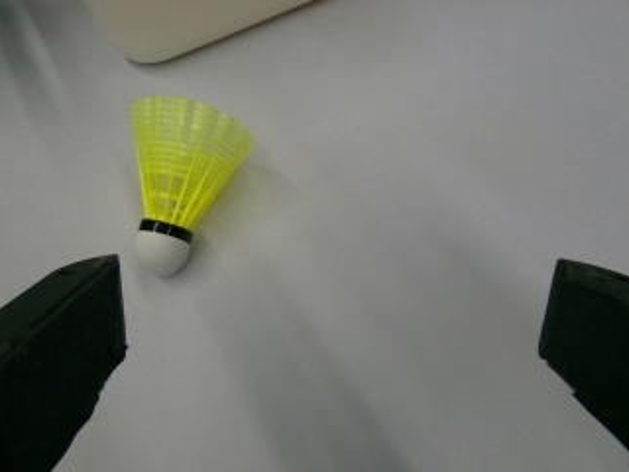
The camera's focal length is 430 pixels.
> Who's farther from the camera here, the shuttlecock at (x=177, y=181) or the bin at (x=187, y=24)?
bin
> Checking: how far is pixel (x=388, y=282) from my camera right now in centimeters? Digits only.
21.3
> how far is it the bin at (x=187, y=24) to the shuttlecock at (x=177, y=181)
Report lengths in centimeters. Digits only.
14.0
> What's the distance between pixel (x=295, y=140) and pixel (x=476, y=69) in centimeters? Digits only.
13.4
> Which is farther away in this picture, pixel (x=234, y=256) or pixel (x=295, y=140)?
pixel (x=295, y=140)
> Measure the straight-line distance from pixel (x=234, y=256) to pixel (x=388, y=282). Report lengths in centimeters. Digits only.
7.9
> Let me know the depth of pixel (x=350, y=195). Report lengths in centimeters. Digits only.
24.1
